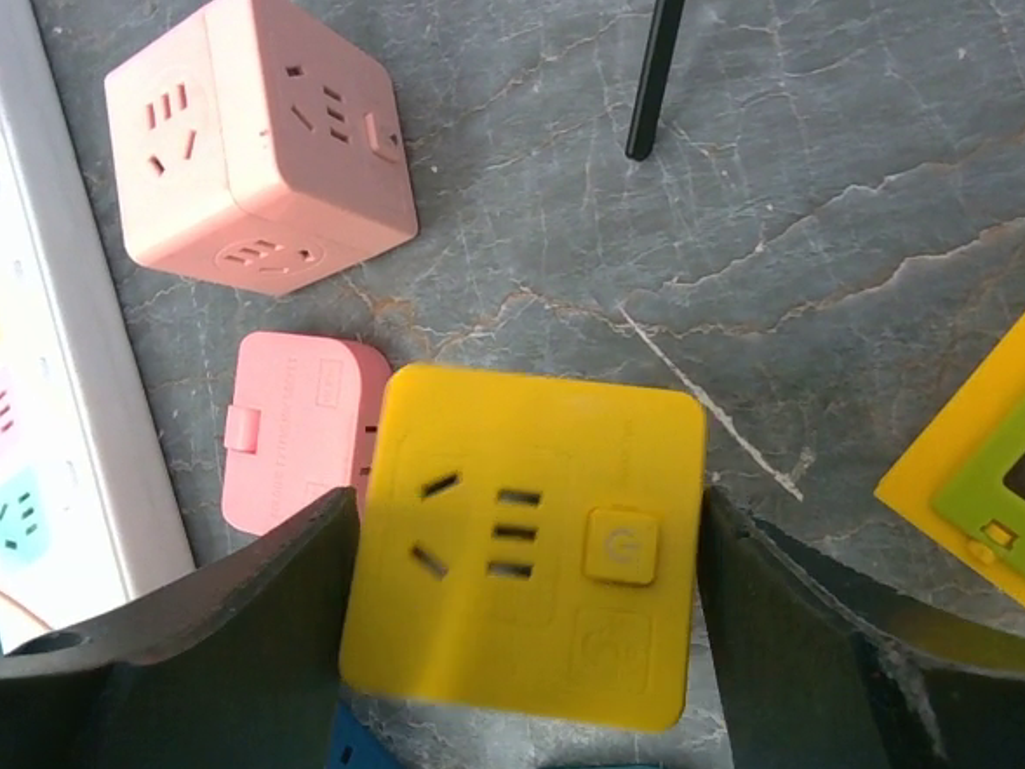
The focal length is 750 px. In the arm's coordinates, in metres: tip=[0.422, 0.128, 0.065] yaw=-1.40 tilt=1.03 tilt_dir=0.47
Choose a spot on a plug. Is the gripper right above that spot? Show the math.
Plug: at (521, 592)
Going straight down, the gripper lands at: (527, 501)
Offset right in the image ≈ 0.010 m
Offset up in the image ≈ -0.014 m
Image right, in the arm's axes = (cos(yaw), sin(yaw)) = (cos(-1.40), sin(-1.40)) = (0.170, -0.985)
Image up, in the arm's axes = (-sin(yaw), cos(yaw)) = (0.985, 0.170)
Move = offset right * image right + offset up * image up = 0.010 * (0.170, -0.985) + (-0.014) * (0.985, 0.170) = (-0.012, -0.012) m
Target = tip + move = (0.422, 0.128) + (-0.012, -0.012) = (0.410, 0.116) m
Length of the move = sqrt((-0.012)^2 + (-0.012)^2) = 0.017 m
Lined up (within 0.02 m)? 0.017 < 0.02, so yes
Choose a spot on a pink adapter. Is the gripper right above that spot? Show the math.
Pink adapter: at (254, 131)
Going straight down, the gripper lands at: (527, 501)
Offset right in the image ≈ -0.072 m
Offset up in the image ≈ 0.089 m
Image right, in the arm's axes = (cos(yaw), sin(yaw)) = (cos(-1.40), sin(-1.40)) = (0.170, -0.985)
Image up, in the arm's axes = (-sin(yaw), cos(yaw)) = (0.985, 0.170)
Move = offset right * image right + offset up * image up = -0.072 * (0.170, -0.985) + 0.089 * (0.985, 0.170) = (0.075, 0.086) m
Target = tip + move = (0.422, 0.128) + (0.075, 0.086) = (0.497, 0.214) m
Length of the move = sqrt(0.075^2 + 0.086^2) = 0.114 m
Lined up (within 0.02 m)? 0.114 >= 0.02, so no
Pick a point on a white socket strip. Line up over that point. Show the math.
White socket strip: at (80, 531)
Going straight down, the gripper lands at: (527, 501)
Offset right in the image ≈ -0.186 m
Offset up in the image ≈ -0.016 m
Image right, in the arm's axes = (cos(yaw), sin(yaw)) = (cos(-1.40), sin(-1.40)) = (0.170, -0.985)
Image up, in the arm's axes = (-sin(yaw), cos(yaw)) = (0.985, 0.170)
Move = offset right * image right + offset up * image up = -0.186 * (0.170, -0.985) + (-0.016) * (0.985, 0.170) = (-0.047, 0.180) m
Target = tip + move = (0.422, 0.128) + (-0.047, 0.180) = (0.375, 0.308) m
Length of the move = sqrt((-0.047)^2 + 0.180^2) = 0.186 m
Lined up before the move (within 0.02 m)? 0.186 >= 0.02, so no
